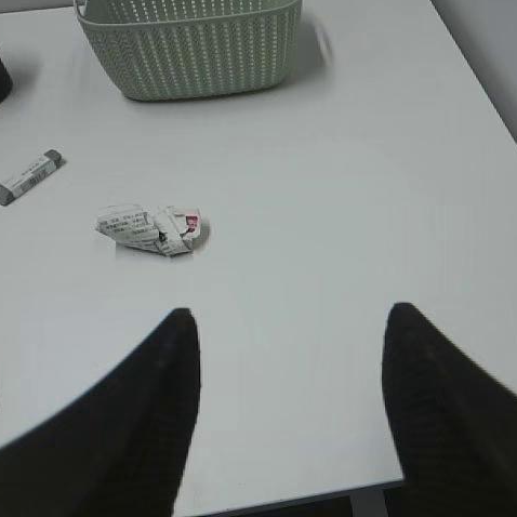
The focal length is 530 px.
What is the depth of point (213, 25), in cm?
47.0
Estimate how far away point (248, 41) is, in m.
0.491
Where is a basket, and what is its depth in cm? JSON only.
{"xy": [163, 49], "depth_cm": 48.4}
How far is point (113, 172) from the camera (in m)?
0.473
